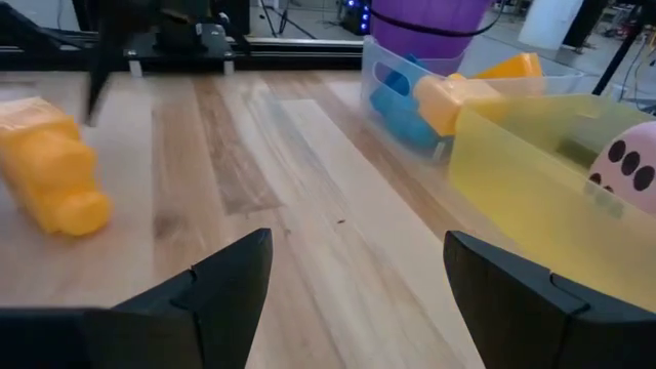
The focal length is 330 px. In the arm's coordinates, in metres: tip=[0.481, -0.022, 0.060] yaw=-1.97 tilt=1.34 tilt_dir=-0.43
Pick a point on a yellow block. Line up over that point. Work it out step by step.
Yellow block: at (51, 179)
Spot straight below the gripper: (333, 363)
Gap right in the image: about -0.146 m
Gap up in the image: about 0.058 m
Image right, in the arm's axes = (cos(yaw), sin(yaw)) = (cos(-1.97), sin(-1.97)) = (-0.389, -0.921)
Image up, in the arm's axes = (-sin(yaw), cos(yaw)) = (0.921, -0.389)
Move = gap right * image right + gap up * image up = -0.146 * (-0.389, -0.921) + 0.058 * (0.921, -0.389) = (0.110, 0.112) m
Goal = tip + move = (0.481, -0.022) + (0.110, 0.112) = (0.591, 0.090) m
Distance to move = sqrt(0.110^2 + 0.112^2) = 0.157 m
Lined up already (within 0.02 m)? 0.157 >= 0.02, so no
